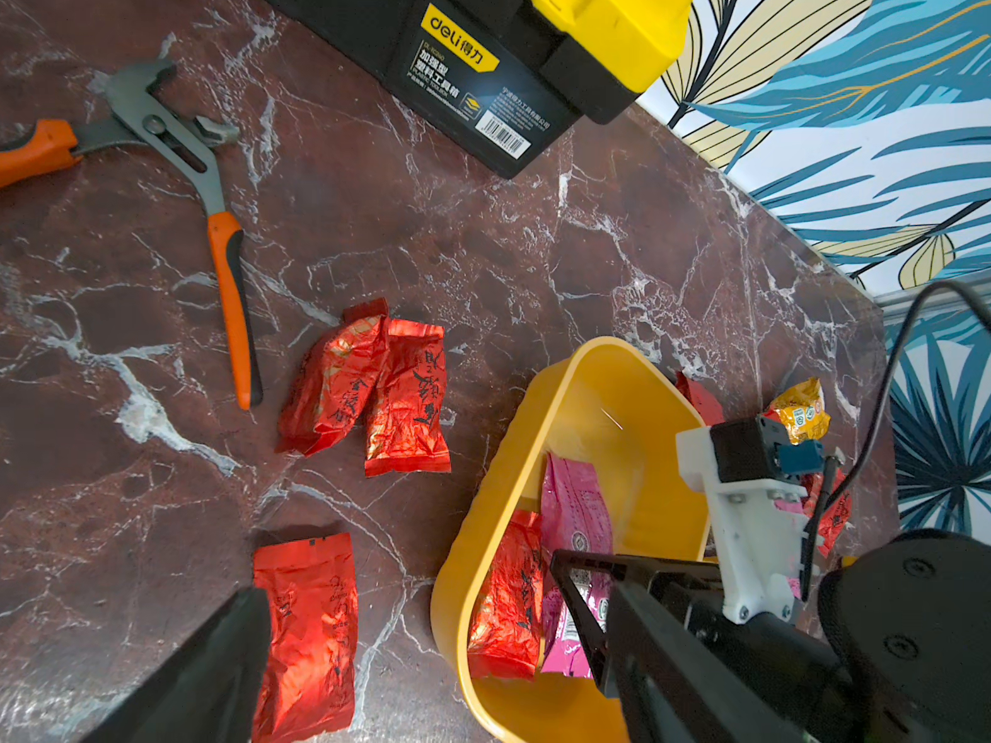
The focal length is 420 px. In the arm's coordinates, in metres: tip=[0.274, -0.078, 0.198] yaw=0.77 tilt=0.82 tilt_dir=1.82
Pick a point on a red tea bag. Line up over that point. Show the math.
Red tea bag: pixel (406, 445)
Going straight down, the gripper lands at: (290, 516)
Gap right in the picture ≈ 0.061 m
Gap up in the picture ≈ 0.040 m
Picture right, in the arm's axes = (cos(yaw), sin(yaw)) = (cos(0.77), sin(0.77)) = (0.718, 0.696)
Picture up, in the arm's axes = (-sin(yaw), cos(yaw)) = (-0.696, 0.718)
Move = gap right × picture right + gap up × picture up = 0.061 × (0.718, 0.696) + 0.040 × (-0.696, 0.718) = (0.016, 0.071) m
Target = tip + move = (0.274, -0.078) + (0.016, 0.071) = (0.290, -0.007) m
Length of the move = √(0.016² + 0.071²) = 0.073 m
Lined up already (within 0.02 m)? 0.073 ≥ 0.02, so no
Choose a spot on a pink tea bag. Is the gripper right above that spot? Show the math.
Pink tea bag: pixel (574, 520)
Going straight down, the gripper lands at: (290, 516)
Gap right in the picture ≈ 0.186 m
Gap up in the picture ≈ -0.008 m
Picture right, in the arm's axes = (cos(yaw), sin(yaw)) = (cos(0.77), sin(0.77)) = (0.718, 0.696)
Picture up, in the arm's axes = (-sin(yaw), cos(yaw)) = (-0.696, 0.718)
Move = gap right × picture right + gap up × picture up = 0.186 × (0.718, 0.696) + (-0.008) × (-0.696, 0.718) = (0.139, 0.124) m
Target = tip + move = (0.274, -0.078) + (0.139, 0.124) = (0.413, 0.046) m
Length of the move = √(0.139² + 0.124²) = 0.186 m
Lined up (within 0.02 m)? 0.186 ≥ 0.02, so no
